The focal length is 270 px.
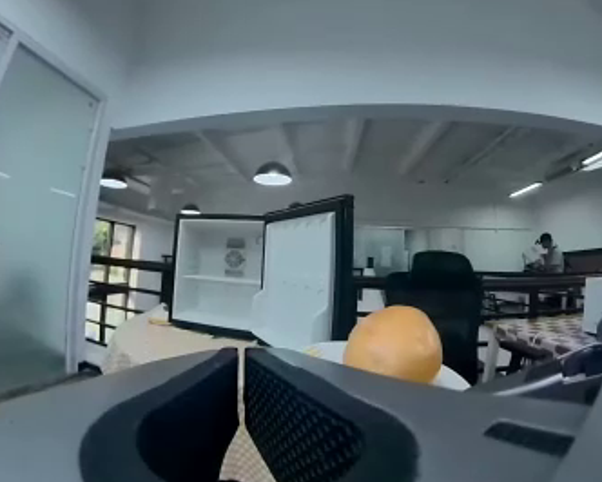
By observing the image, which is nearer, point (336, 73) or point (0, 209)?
point (0, 209)

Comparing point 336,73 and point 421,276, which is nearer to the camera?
point 421,276

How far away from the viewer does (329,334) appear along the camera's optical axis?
2.159 ft

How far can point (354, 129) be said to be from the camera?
351.3 cm

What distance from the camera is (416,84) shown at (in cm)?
182.1

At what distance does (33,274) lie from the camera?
1.357 m

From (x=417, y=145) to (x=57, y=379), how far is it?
4.888 m

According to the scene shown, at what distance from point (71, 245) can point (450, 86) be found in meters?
3.174

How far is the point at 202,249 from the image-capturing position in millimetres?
1259

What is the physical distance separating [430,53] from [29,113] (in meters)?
3.007

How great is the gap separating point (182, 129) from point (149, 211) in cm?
329.2

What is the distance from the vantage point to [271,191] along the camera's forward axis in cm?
462.8

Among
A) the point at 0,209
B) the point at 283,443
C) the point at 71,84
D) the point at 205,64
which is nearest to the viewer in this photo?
the point at 283,443

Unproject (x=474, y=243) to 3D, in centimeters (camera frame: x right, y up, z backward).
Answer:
(280.4, -8.2, -426.5)

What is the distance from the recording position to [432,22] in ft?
6.002

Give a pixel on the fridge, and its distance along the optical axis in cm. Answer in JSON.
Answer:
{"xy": [220, 279], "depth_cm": 112.0}

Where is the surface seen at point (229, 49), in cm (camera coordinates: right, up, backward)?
(-56.1, 166.4, -198.6)

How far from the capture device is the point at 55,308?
1.549 m
